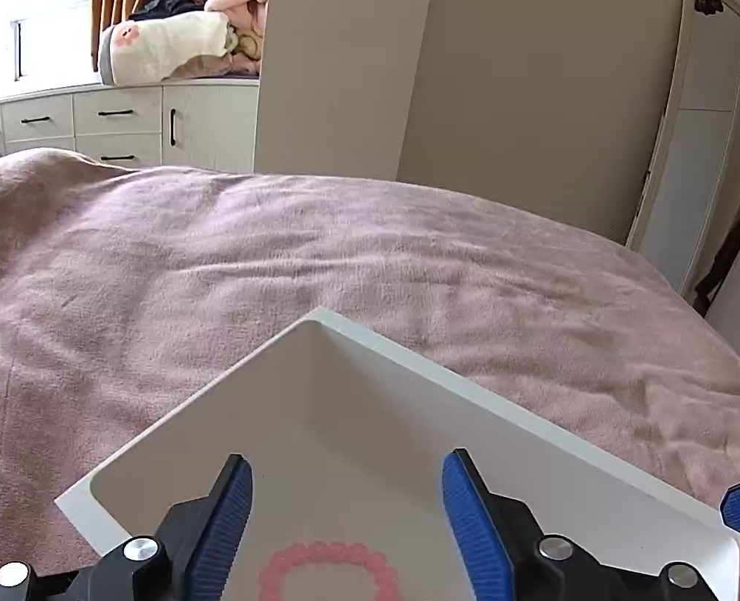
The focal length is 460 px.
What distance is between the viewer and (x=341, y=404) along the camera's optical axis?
274 millimetres

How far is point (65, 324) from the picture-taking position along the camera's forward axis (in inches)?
12.51

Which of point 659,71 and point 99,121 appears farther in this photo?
point 99,121

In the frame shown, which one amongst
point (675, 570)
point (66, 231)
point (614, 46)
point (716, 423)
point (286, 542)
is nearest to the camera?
point (675, 570)

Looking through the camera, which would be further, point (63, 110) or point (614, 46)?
point (63, 110)

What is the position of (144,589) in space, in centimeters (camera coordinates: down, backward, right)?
(5.1, -6.2, -4.0)

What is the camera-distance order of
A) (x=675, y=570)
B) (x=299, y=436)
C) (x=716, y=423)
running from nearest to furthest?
(x=675, y=570)
(x=299, y=436)
(x=716, y=423)

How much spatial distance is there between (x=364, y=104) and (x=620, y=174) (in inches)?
33.63

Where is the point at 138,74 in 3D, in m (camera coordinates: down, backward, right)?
(-0.761, -1.205, -0.730)

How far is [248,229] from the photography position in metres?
0.505

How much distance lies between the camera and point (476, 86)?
1.120m

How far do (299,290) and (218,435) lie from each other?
0.231 meters

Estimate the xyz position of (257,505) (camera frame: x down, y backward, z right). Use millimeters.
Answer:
(123, -249, -68)

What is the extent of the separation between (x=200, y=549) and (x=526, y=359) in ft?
1.189

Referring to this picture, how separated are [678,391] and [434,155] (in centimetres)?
97.7

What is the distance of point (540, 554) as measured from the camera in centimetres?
7.2

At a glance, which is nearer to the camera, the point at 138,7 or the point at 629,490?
the point at 629,490

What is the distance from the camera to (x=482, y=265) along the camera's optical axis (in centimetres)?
51.1

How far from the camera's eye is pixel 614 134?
121.1 cm

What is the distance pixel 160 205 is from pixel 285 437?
38.9 centimetres

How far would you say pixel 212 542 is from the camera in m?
0.082

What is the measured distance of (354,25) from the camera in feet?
3.127

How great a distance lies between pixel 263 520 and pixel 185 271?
0.891 feet
